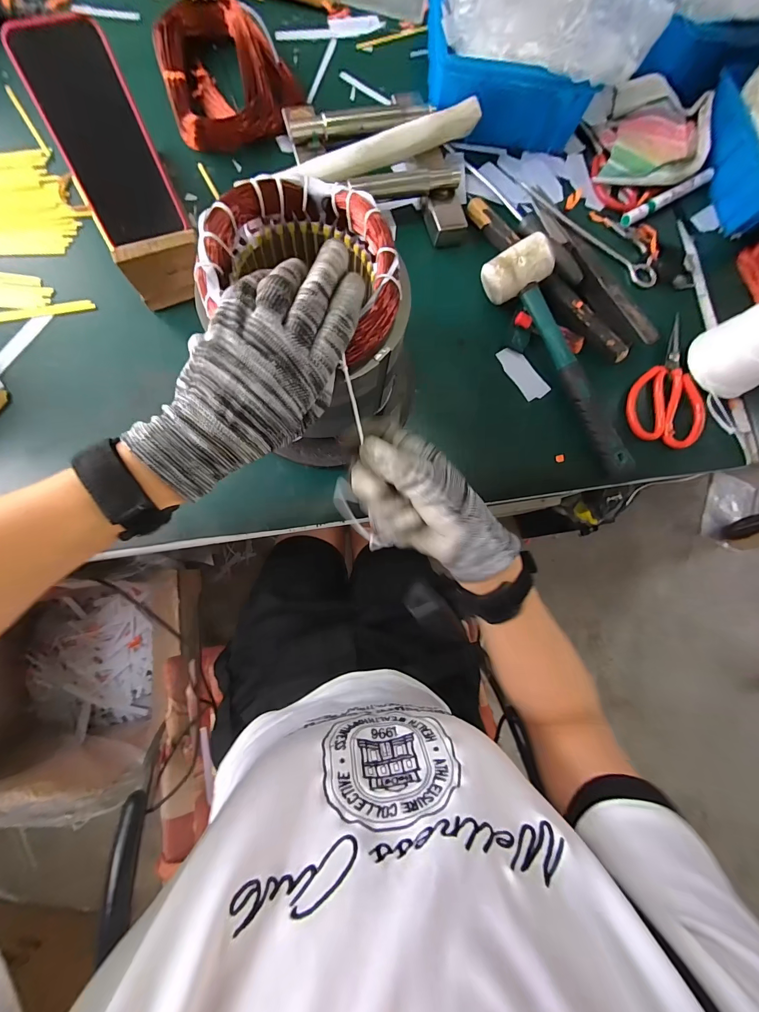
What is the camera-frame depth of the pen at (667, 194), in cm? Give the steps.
Edge pixels: (620, 224), (713, 172)
Real size parallel to the image plane ≈ 14.1 cm
Size in pixels = √((713 - 620)² + (224 - 172)²) = 107 px
Focal length ≈ 360 px
Distance = focal length × real size / size in pixels = 360 × 14.1 / 107 = 47.4 cm
